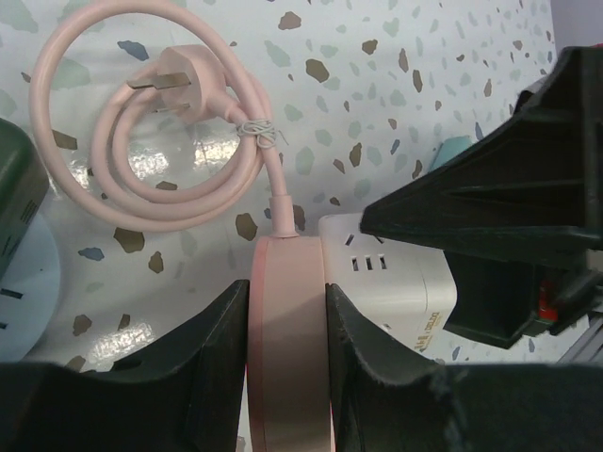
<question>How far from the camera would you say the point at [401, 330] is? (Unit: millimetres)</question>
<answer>165 millimetres from the camera.</answer>
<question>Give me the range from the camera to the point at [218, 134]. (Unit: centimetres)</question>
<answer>That's 23.3 centimetres.</answer>
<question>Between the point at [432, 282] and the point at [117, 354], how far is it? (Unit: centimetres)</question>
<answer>17.2 centimetres</answer>
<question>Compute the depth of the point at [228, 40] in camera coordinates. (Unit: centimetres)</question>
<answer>That's 23.6 centimetres.</answer>
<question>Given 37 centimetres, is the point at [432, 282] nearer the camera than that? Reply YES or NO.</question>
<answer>YES</answer>
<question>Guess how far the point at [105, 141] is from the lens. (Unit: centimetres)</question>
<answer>The depth is 18.7 centimetres.</answer>
